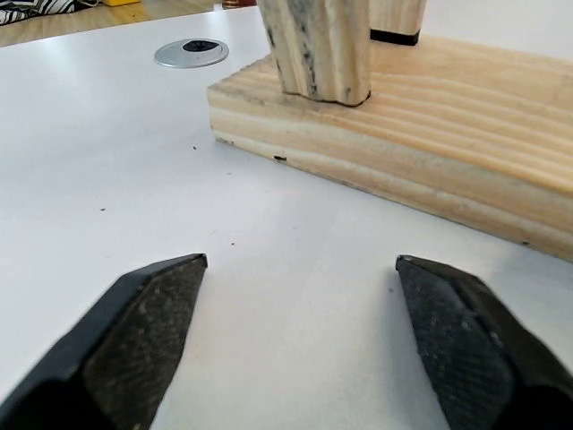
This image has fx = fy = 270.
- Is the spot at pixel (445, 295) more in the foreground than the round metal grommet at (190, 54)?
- Yes
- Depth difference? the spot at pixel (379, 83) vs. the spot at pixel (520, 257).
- About 0.033 m
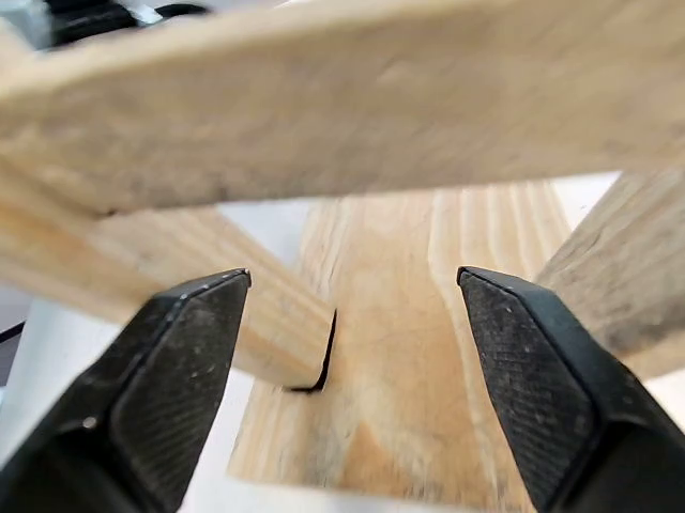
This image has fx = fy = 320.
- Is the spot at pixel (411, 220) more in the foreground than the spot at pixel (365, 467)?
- No
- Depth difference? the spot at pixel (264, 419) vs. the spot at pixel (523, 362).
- About 0.091 m
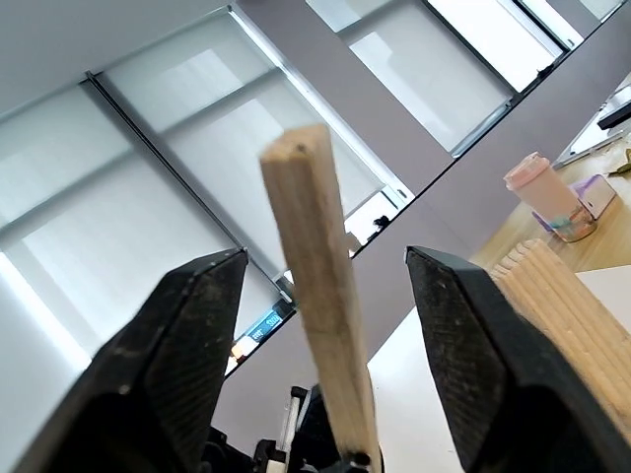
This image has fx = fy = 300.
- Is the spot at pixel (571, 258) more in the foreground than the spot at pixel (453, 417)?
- No
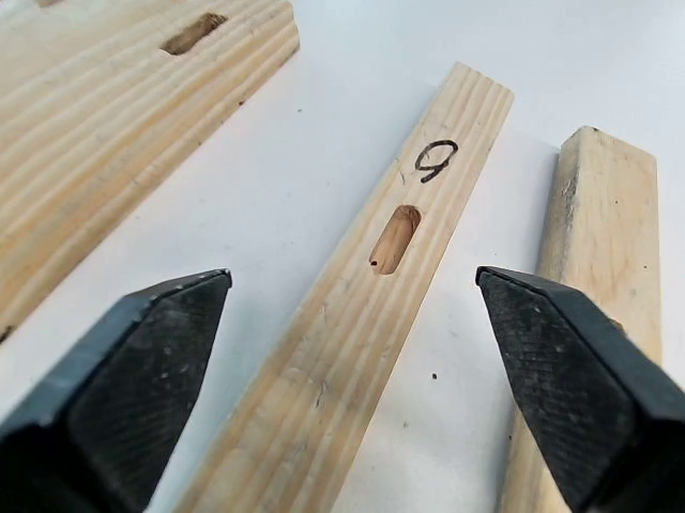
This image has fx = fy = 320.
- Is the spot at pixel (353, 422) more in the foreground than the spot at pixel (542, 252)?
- Yes
